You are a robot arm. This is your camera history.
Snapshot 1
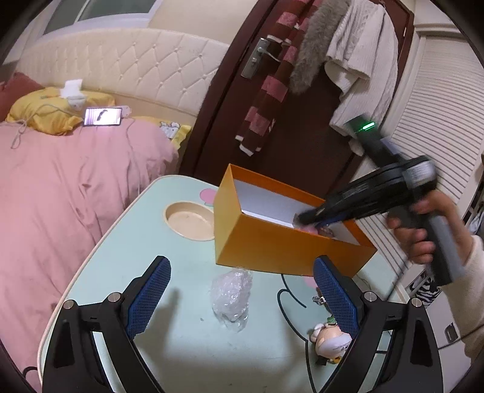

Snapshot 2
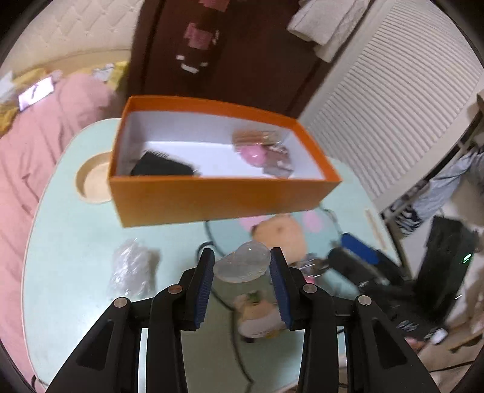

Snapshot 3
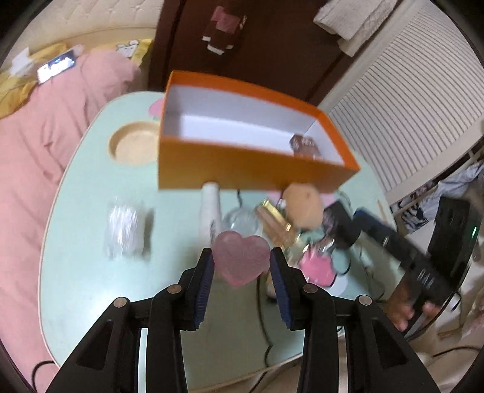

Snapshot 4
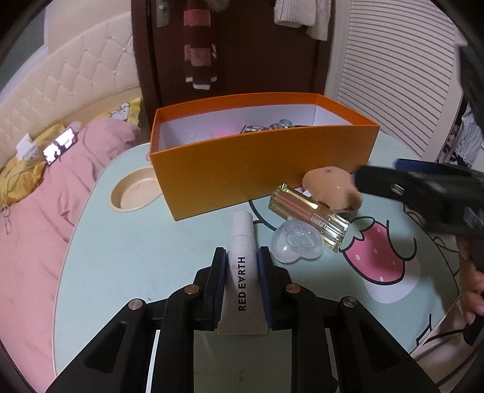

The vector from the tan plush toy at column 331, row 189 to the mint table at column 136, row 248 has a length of 16.3 centimeters.
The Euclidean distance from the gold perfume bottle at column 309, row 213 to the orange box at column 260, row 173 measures 4.9 centimeters.
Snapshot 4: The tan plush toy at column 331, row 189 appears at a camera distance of 13.3 centimeters.
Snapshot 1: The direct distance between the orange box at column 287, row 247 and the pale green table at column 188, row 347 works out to 12.8 centimeters.
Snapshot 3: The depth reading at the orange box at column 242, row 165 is 16.3 centimeters.
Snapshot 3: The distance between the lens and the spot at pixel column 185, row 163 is 14.6 centimeters.
